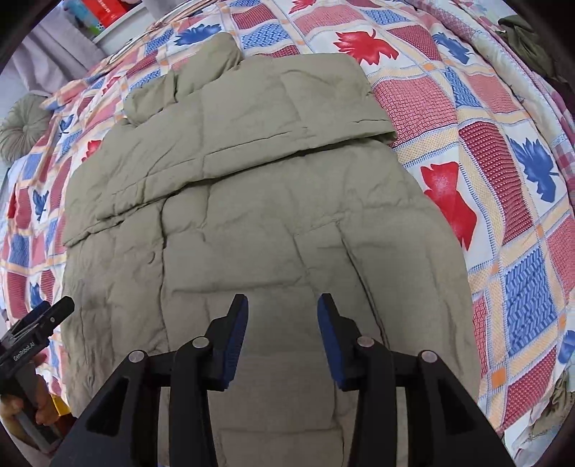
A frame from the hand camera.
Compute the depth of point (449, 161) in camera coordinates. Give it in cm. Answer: Close to 16.5 cm.
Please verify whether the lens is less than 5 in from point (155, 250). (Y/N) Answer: N
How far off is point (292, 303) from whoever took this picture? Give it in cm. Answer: It's 16.4 cm away.
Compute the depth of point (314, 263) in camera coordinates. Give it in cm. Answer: 17.0 cm.
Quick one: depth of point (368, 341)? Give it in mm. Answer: I'd estimate 74 mm.
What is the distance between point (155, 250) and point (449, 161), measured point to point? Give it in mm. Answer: I get 321 mm.
